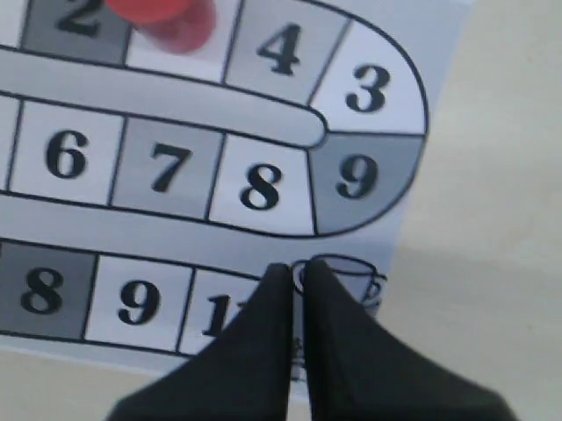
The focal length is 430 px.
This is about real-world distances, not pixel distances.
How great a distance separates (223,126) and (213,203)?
0.122ft

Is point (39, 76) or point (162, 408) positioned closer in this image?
point (162, 408)

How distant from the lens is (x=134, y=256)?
21.1 cm

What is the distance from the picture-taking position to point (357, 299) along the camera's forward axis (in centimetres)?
21.8

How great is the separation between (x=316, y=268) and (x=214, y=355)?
0.152 ft

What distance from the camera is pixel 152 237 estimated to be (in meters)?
0.21

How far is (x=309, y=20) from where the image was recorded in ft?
0.65

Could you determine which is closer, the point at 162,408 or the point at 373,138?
the point at 162,408

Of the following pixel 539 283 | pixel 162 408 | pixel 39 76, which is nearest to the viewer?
pixel 162 408

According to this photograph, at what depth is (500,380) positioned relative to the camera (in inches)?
8.91

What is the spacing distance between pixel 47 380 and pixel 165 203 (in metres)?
0.11

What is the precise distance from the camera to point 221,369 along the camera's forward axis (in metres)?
0.07

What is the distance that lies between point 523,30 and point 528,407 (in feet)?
0.63

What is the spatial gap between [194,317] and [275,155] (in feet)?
0.30

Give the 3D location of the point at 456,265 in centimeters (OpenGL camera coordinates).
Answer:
(8.8, -3.6, -21.7)

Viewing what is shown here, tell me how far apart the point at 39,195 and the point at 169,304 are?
8.1 cm

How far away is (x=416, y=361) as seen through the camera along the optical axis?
0.07 metres

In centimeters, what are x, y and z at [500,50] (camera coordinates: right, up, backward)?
(10.2, 6.7, -20.4)

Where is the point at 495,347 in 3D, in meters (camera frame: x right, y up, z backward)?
(0.110, -0.079, -0.224)

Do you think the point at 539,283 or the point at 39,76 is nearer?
the point at 39,76

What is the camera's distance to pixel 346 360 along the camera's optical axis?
0.07 m

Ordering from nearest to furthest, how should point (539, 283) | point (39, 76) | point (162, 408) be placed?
point (162, 408), point (39, 76), point (539, 283)

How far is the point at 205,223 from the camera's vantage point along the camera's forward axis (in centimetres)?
21.0
